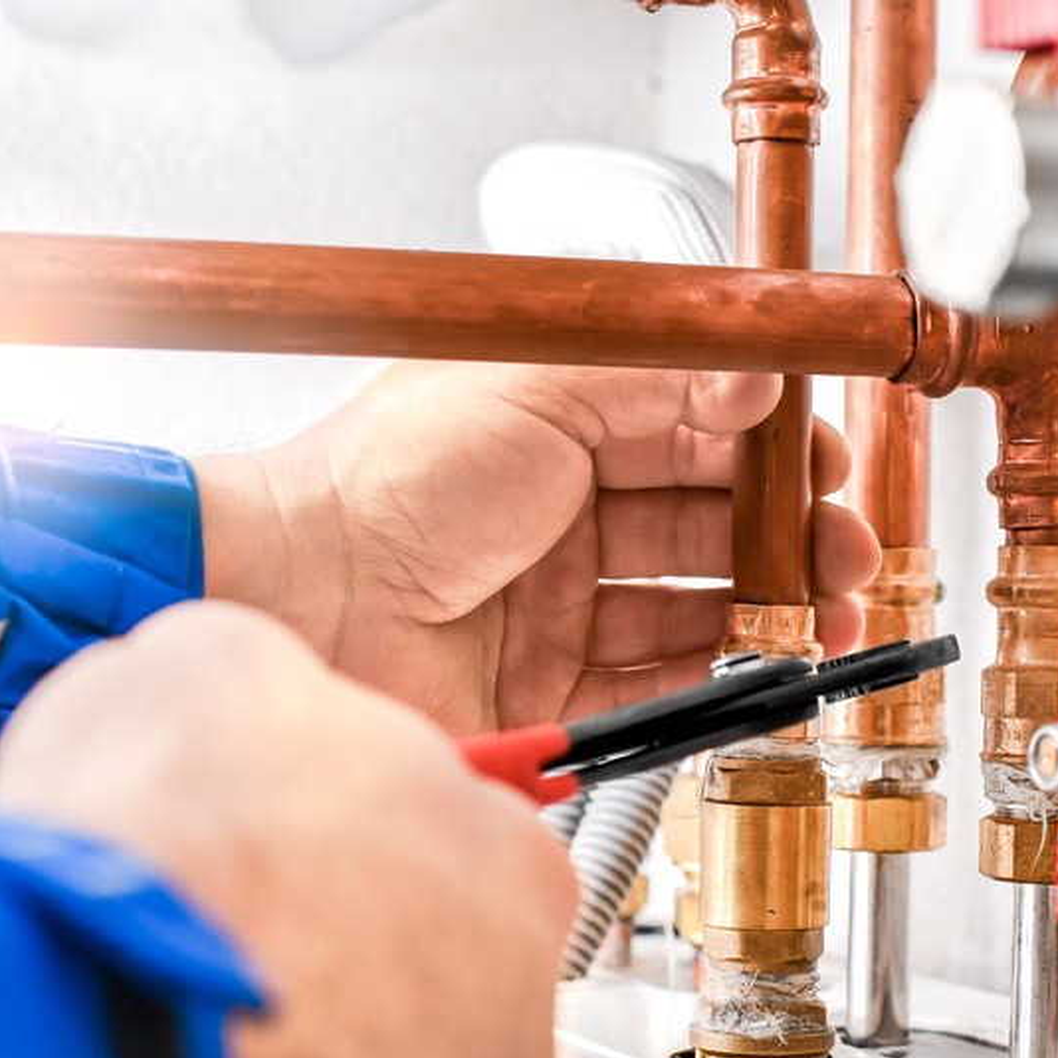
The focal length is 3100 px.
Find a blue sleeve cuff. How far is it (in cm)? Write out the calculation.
Pixel: (84, 543)
Endpoints: (4, 712), (113, 444)
Apparent size = √((113 − 4)² + (712 − 444)²) = 289 px
Real size ≈ 6.5 cm
Distance = focal length × real size ÷ apparent size = 3100 × 6.5 ÷ 289 = 69.7 cm
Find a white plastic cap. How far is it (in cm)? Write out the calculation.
Pixel: (963, 193)
Endpoints: (957, 306), (967, 82)
Apparent size = √((967 − 957)² + (306 − 82)²) = 224 px
Real size ≈ 3.0 cm
Distance = focal length × real size ÷ apparent size = 3100 × 3.0 ÷ 224 = 41.5 cm
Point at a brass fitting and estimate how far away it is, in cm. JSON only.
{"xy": [765, 878], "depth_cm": 63.5}
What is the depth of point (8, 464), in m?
0.697
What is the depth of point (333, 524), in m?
0.741
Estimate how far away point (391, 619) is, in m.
0.761
